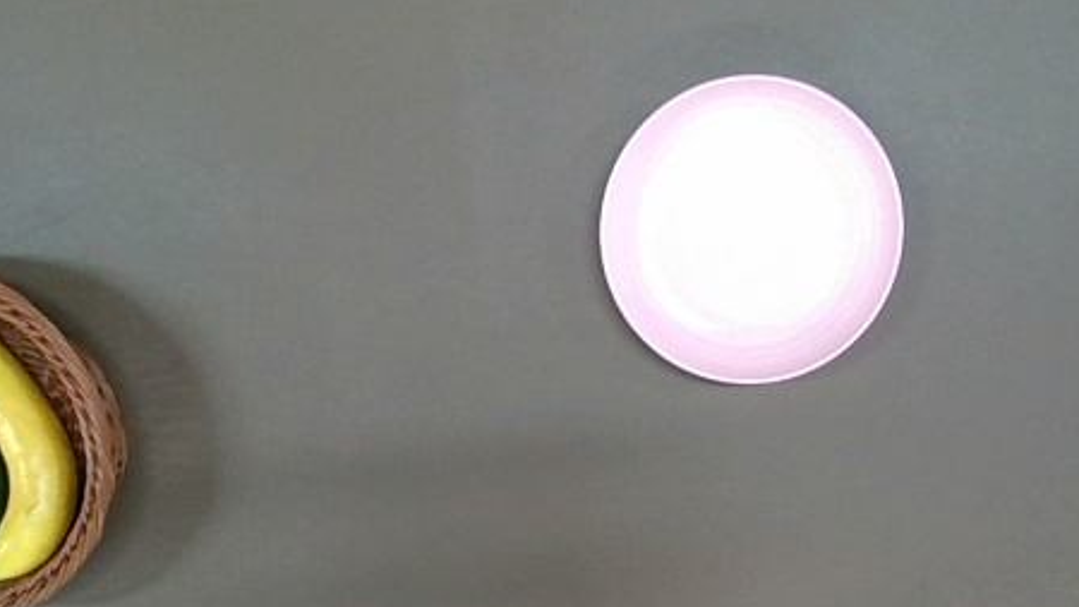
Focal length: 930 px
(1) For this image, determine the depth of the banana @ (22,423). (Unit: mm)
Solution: Roughly 598 millimeters.
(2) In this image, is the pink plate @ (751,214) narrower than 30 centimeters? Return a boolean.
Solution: True
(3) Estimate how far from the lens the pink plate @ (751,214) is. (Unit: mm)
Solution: Roughly 617 millimeters.
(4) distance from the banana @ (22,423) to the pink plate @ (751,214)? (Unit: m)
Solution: Roughly 0.496 meters.
